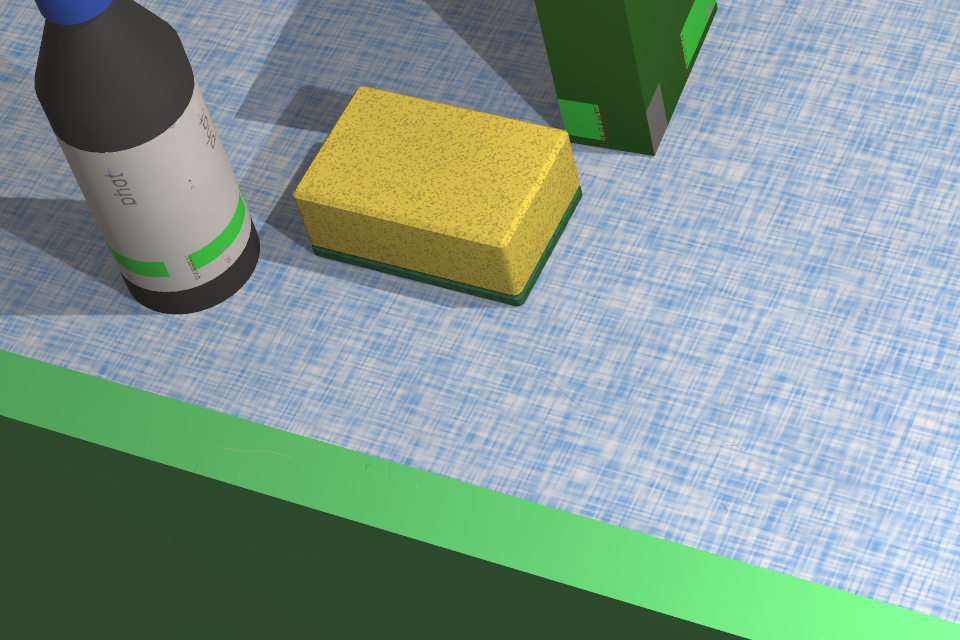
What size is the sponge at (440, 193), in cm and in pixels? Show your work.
Actual span ~ 10.5 cm
Opposite edges: (311, 161), (566, 224)
Apparent span = sqrt((566 - 311)**2 + (224 - 161)**2) = 263 px
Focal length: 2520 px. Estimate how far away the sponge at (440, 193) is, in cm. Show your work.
Depth = focal length * actual span / apparent span = 2520 * 10.5 / 263 = 100.6 cm
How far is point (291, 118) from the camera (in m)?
1.081
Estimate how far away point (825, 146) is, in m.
1.015
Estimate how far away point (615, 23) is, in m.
0.971
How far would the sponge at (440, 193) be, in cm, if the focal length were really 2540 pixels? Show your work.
Depth = focal length * actual span / apparent span = 2540 * 10.5 / 263 = 101.4 cm
